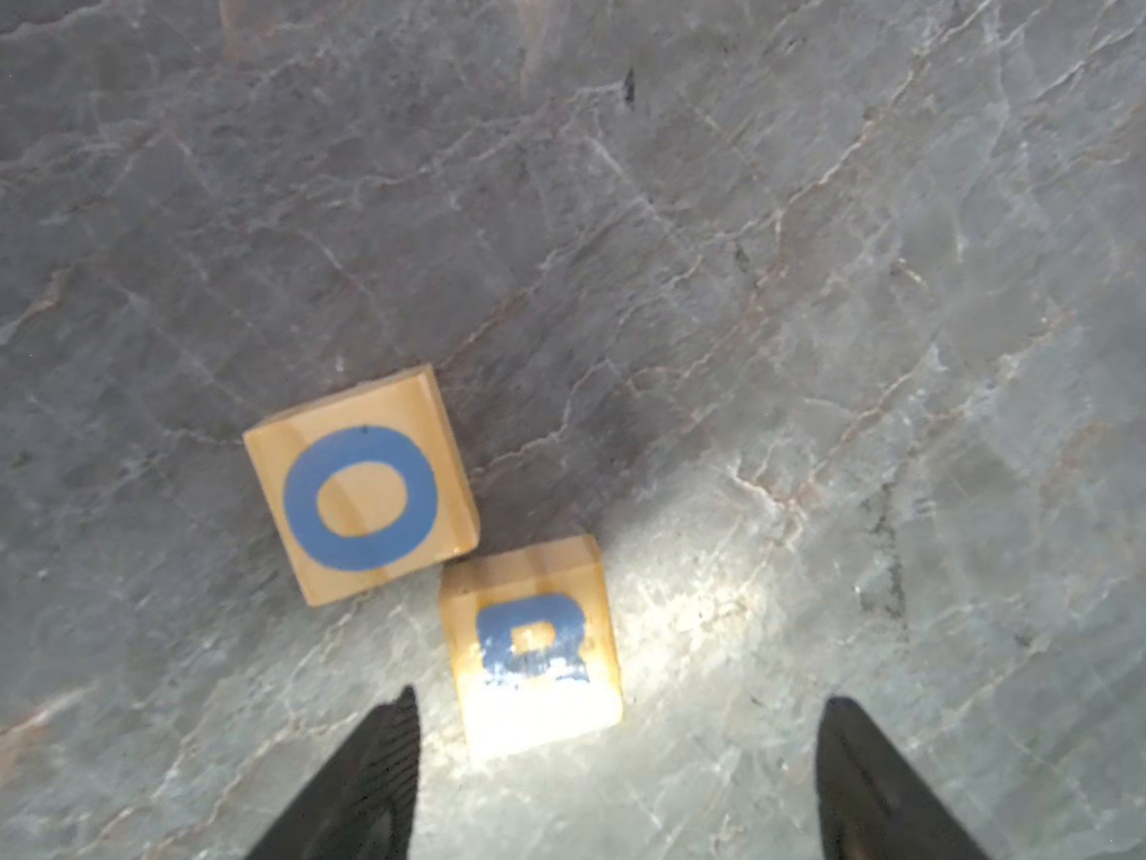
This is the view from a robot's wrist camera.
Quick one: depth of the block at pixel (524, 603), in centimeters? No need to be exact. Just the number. 12
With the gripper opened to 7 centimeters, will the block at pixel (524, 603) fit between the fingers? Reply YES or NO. YES.
